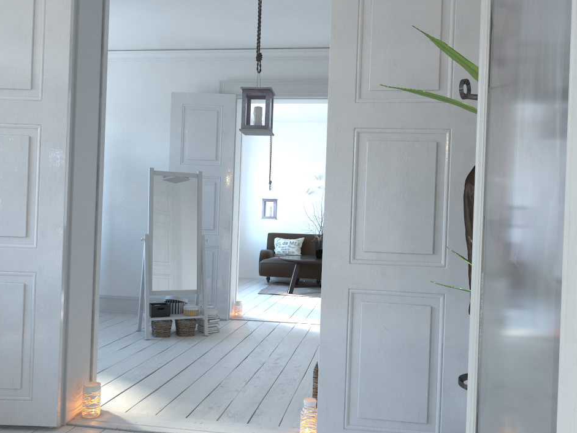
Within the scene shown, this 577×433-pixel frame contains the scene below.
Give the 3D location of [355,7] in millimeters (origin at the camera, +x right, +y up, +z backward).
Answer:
(299, 932, -2429)

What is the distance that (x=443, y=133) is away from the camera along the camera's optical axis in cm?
237

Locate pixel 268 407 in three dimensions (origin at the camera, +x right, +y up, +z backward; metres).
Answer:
(-0.11, -1.08, -3.08)

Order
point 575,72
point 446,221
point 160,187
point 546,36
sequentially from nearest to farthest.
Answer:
point 575,72 < point 446,221 < point 546,36 < point 160,187

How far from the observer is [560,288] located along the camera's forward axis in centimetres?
280

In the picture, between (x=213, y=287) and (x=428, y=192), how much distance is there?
12.0 feet

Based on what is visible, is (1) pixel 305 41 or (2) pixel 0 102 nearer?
(2) pixel 0 102

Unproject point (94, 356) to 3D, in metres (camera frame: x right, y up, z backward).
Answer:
(-1.07, -0.77, -3.00)

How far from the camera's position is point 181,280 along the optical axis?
4947 mm

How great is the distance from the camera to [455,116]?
2.35 metres

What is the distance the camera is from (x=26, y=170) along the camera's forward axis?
2.67 metres

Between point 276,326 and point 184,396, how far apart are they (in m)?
2.24

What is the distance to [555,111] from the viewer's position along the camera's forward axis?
2.64m

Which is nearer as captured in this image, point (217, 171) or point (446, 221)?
point (446, 221)

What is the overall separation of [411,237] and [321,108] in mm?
6299

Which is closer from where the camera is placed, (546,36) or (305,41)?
(546,36)

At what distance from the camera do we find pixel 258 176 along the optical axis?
9764mm

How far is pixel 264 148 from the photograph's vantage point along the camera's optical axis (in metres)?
9.75

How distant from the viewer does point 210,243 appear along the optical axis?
222 inches

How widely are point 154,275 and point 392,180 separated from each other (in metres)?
3.03

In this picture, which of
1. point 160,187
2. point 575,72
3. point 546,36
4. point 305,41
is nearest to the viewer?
point 575,72

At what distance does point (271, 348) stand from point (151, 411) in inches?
65.5

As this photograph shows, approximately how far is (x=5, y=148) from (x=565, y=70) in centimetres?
284
